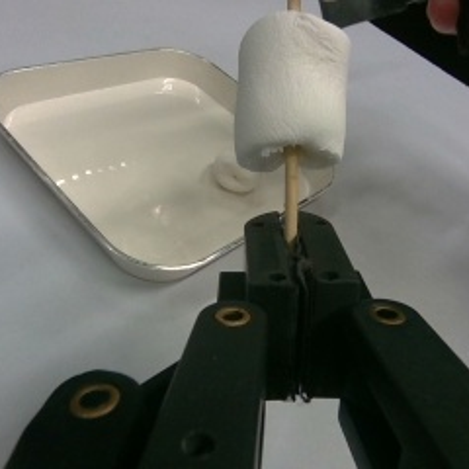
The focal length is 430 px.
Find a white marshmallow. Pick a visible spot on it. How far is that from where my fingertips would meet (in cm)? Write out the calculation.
Where the fingertips would meet: at (280, 263), depth ≈ 11.4 cm
White marshmallow: at (292, 90), depth ≈ 11.2 cm
Forward = object depth - fingertip depth = 11.2 - 11.4 = -0.2 cm
Right of the fingertips ≈ 0.3 cm
Down from the fingertips ≈ -4.6 cm
Distance = sqrt(forward^2 + right^2 + down^2) = sqrt((-0.2)^2 + 0.3^2 + (-4.6)^2) = 4.6 cm
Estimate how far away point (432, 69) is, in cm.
48.2
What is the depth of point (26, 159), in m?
0.185
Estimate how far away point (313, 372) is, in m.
0.082
